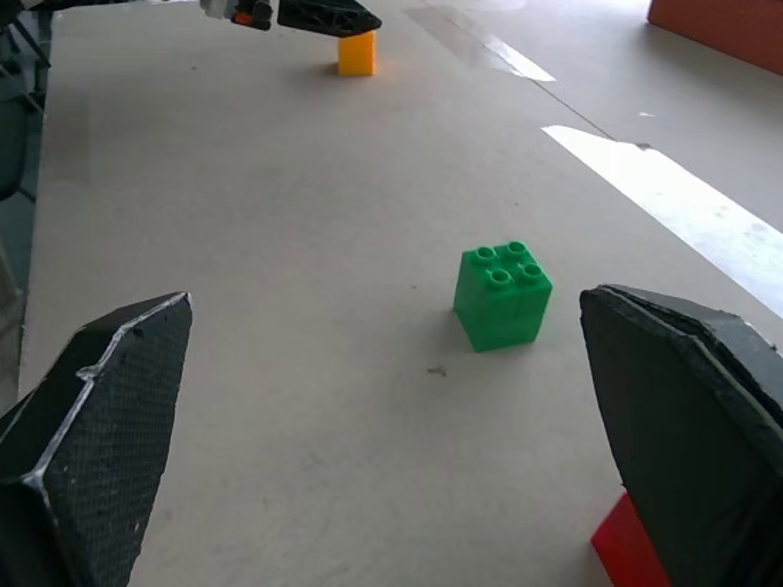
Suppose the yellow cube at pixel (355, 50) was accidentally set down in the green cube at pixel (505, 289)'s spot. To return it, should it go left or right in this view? left
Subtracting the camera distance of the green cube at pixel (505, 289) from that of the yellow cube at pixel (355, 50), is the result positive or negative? positive
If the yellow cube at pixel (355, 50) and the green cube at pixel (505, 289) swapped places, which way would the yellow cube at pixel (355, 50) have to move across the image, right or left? right
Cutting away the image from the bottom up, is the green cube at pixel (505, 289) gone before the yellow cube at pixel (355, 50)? yes
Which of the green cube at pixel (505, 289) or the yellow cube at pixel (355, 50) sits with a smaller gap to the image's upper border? the yellow cube
